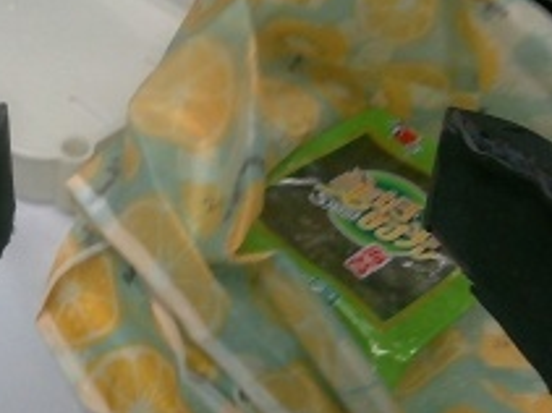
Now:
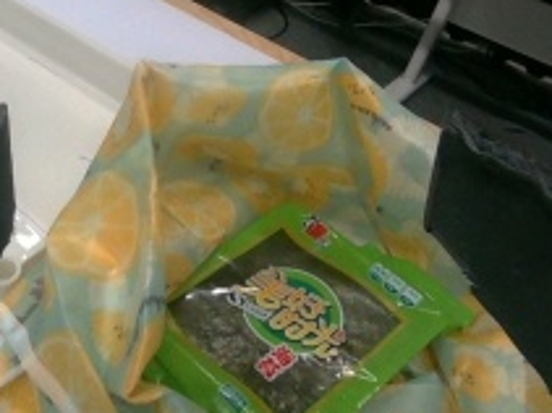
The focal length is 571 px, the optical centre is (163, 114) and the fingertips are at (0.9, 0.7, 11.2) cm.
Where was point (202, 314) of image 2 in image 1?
[284, 211]
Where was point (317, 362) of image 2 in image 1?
[412, 263]
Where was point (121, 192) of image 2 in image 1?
[213, 58]
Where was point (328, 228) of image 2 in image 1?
[418, 135]
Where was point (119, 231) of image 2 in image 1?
[208, 101]
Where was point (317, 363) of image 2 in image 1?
[412, 264]
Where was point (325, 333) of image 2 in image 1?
[419, 236]
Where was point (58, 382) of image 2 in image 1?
[146, 249]
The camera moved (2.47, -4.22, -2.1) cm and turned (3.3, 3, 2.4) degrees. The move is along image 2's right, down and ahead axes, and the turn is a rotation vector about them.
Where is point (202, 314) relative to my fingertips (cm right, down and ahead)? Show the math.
Match in image 1: (284, 211)
Lens distortion: small
With the camera's turn undone = (284, 211) rotated by (-3.3, -3, -2.4) degrees = (259, 240)
Shift in y = 240 - 314 = -74 px
Pixels from centre = 240 - 114 = 126 px
Depth = (focal length · move down - pixels from centre · move ahead) / shift = (571 · (-4.22) - 126 · (-2.1)) / (-74) = (-2409.62 - (-264.6)) / (-74) = -2145.02 / (-74) = 29.0 cm
Right of the camera = (x - centre x) · depth / focal length = (202 - 163) · 29.0 / 571 = 2.0 cm
Down from the camera = (y - centre y) · depth / focal length = (314 - 114) · 29.0 / 571 = 10.2 cm
Offset = (right, down, depth) - fingertips = (2.0, 10.2, 29.0) - (0.9, 0.7, 11.2) = (1.1, 9.5, 17.8) cm
Between the fingers? no
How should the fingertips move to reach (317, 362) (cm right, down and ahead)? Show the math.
Match in image 1: (412, 263)
Lens distortion: small
With the camera's turn undone = (412, 263) rotated by (-3.3, -3, -2.4) degrees = (387, 285)
Shift in y = 285 - 362 = -77 px
Pixels from centre = 285 - 114 = 171 px
Depth = (focal length · move down - pixels from centre · move ahead) / shift = (571 · (-4.22) - 171 · (-2.1)) / (-77) = (-2409.62 - (-359.1)) / (-77) = -2050.52 / (-77) = 26.6 cm
Right of the camera = (x - centre x) · depth / focal length = (317 - 163) · 26.6 / 571 = 7.2 cm
Down from the camera = (y - centre y) · depth / focal length = (362 - 114) · 26.6 / 571 = 11.6 cm
Offset = (right, down, depth) - fingertips = (7.2, 11.6, 26.6) - (0.9, 0.7, 11.2) = (6.3, 10.9, 15.4) cm
Between the fingers? no
